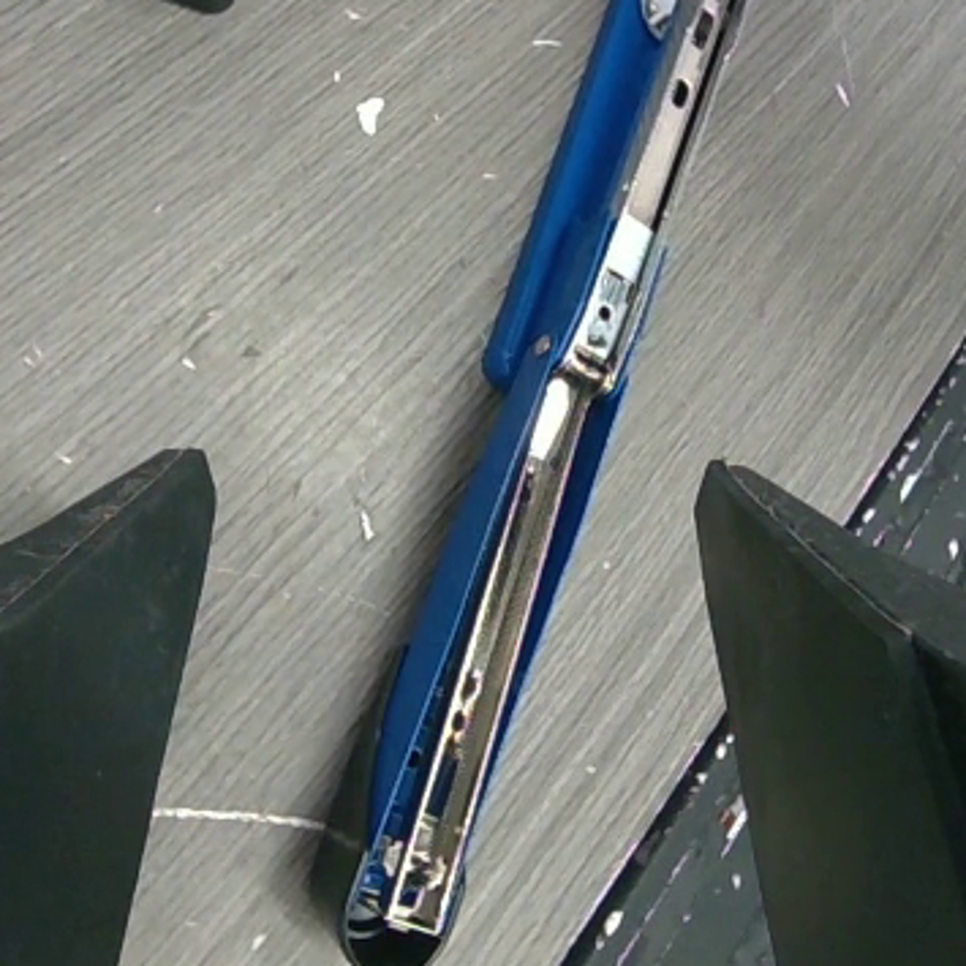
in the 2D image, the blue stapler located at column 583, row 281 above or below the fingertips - Above.
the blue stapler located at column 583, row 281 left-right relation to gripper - Right.
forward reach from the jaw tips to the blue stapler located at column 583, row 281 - 104 mm.
